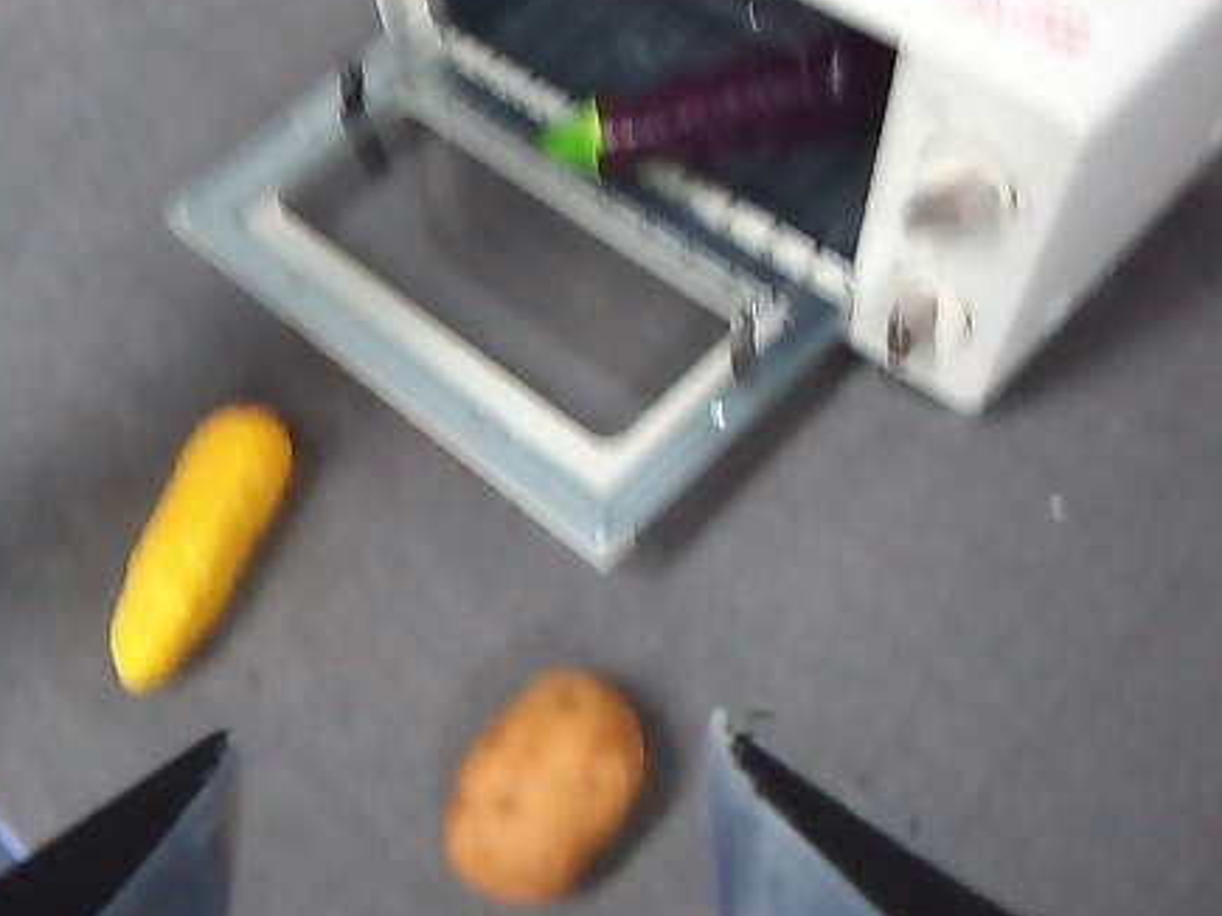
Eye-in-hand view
Give an estimate of the overall length of the potato seen at [552, 776]. Answer in m. Just the number. 0.091
Edge to edge, how wide is the potato seen at [552, 776]? Answer in m. Just the number. 0.060
So how far away from us is the potato seen at [552, 776] in this picture? Answer in m. Just the number. 0.463
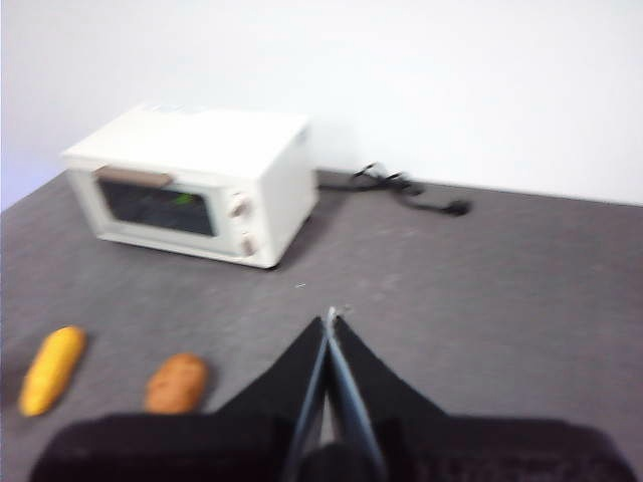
Give an estimate of the overall length of the corn seen at [47, 377]. Answer in m. Just the number. 0.130
Edge to edge, how wide is the corn seen at [47, 377]? Answer in m. Just the number. 0.051
So how far away from us is the corn seen at [47, 377] in this picture? Answer in m. Just the number. 0.603
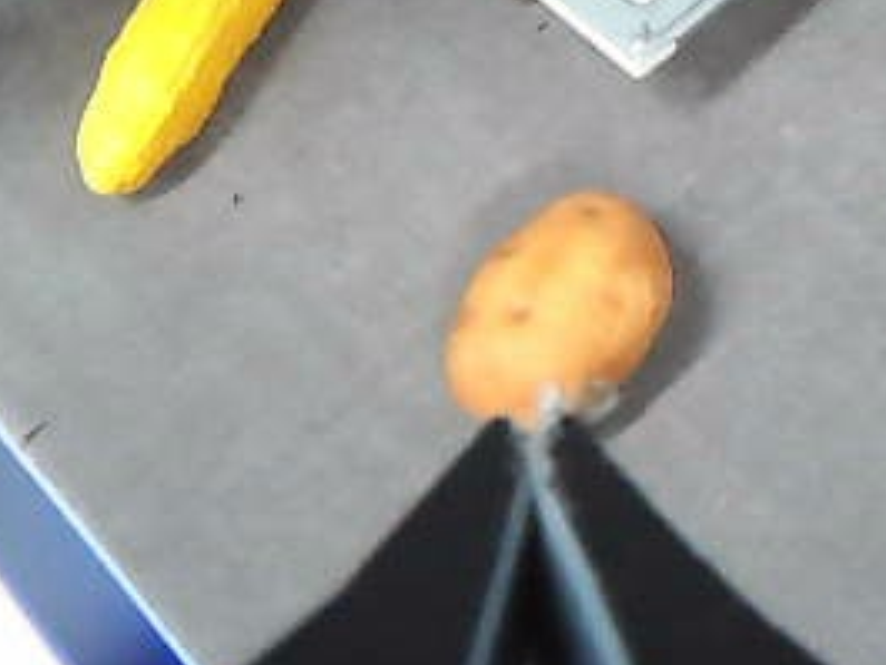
So how far away from us is the potato seen at [566, 302] in this picture? Answer in m. Just the number. 0.493
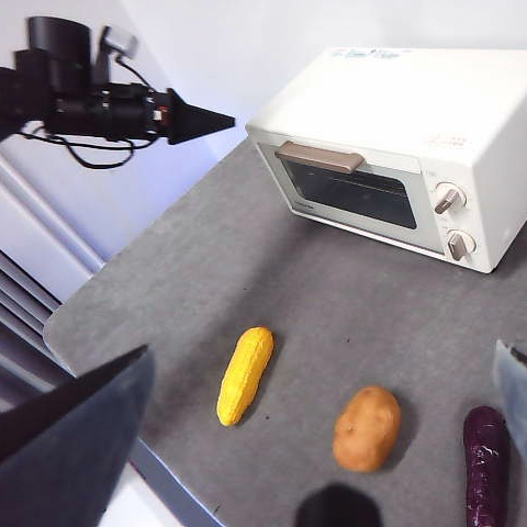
So how far away from us is the eggplant seen at [488, 444] in this picture? Answer in m. Just the number. 0.474
